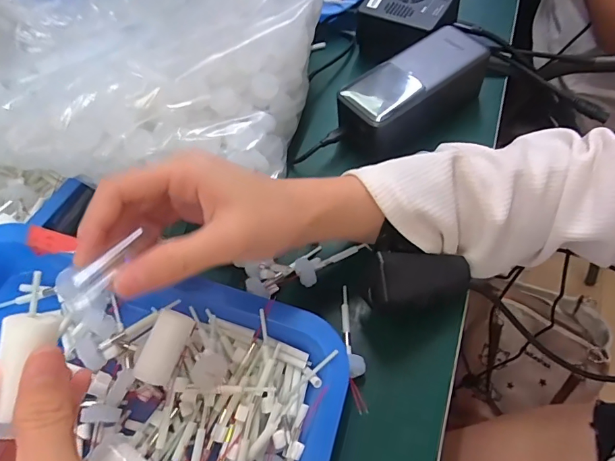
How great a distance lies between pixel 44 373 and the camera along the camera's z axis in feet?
0.575

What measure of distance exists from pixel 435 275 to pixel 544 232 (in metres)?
0.084

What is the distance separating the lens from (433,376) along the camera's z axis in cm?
27.9

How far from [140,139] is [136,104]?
23 millimetres

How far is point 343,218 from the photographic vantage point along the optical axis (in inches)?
10.16

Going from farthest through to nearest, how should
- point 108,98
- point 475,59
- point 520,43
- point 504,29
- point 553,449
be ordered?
1. point 520,43
2. point 504,29
3. point 553,449
4. point 475,59
5. point 108,98

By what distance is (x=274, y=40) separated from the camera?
1.099ft

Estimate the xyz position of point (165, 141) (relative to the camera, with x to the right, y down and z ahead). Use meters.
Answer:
(-0.100, -0.063, 0.307)

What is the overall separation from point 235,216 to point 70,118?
0.170 m

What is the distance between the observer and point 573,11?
727 mm

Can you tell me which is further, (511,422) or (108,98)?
(511,422)

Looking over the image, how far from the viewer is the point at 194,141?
0.307 meters

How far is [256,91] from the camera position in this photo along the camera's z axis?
33.2cm

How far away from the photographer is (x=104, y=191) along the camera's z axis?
21.5cm

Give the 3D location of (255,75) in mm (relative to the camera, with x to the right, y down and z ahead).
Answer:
(-39, -118, 328)

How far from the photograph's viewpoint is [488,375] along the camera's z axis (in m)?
0.861

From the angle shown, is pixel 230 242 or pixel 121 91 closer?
pixel 230 242

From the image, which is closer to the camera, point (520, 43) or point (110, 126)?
point (110, 126)

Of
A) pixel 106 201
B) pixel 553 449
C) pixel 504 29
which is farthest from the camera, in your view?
pixel 504 29

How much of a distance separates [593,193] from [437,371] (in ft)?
0.497

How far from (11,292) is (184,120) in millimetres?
166

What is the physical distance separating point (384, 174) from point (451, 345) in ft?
0.408

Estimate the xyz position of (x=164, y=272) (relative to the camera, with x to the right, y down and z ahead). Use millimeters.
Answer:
(-68, 20, 208)
